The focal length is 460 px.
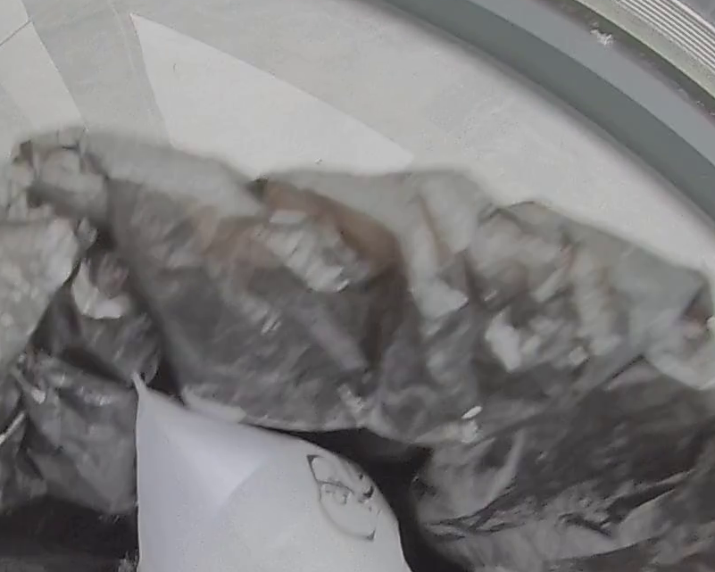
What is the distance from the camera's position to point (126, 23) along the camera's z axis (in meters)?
0.439

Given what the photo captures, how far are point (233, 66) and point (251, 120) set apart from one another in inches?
2.94

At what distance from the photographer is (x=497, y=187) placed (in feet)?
1.264

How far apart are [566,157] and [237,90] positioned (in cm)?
29.1

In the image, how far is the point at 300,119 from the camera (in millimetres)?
391

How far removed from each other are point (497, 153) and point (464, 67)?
0.342 feet

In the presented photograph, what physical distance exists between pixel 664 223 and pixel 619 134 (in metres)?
0.091

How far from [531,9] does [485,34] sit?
5.2cm

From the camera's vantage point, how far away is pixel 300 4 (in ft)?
1.506

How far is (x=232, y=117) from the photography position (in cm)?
38.7

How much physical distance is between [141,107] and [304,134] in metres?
0.153

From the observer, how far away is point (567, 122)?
422mm

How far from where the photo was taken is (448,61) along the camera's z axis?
17.24 inches

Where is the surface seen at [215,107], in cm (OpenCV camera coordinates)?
(-11.8, -16.0, 39.1)

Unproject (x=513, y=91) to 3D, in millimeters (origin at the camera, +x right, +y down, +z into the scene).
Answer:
(148, -183, 430)

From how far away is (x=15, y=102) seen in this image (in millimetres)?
387

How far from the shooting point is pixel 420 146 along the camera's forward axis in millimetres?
390

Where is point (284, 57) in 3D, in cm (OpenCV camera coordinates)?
(-6.2, -21.6, 42.3)
